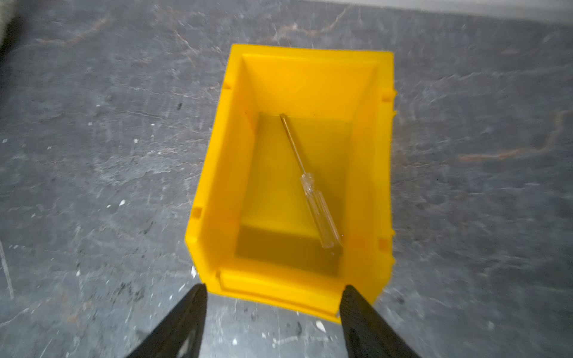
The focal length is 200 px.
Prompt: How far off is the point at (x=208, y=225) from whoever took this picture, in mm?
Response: The depth is 136 mm.

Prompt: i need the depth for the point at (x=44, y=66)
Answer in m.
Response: Its depth is about 0.287 m.

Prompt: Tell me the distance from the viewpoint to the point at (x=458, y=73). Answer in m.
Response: The point at (x=458, y=73) sits about 0.218 m away.

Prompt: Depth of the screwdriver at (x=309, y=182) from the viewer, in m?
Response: Maybe 0.201 m.

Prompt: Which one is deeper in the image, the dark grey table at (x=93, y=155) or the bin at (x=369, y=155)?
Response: The dark grey table, it's more distant.

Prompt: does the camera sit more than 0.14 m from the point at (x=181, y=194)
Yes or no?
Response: Yes

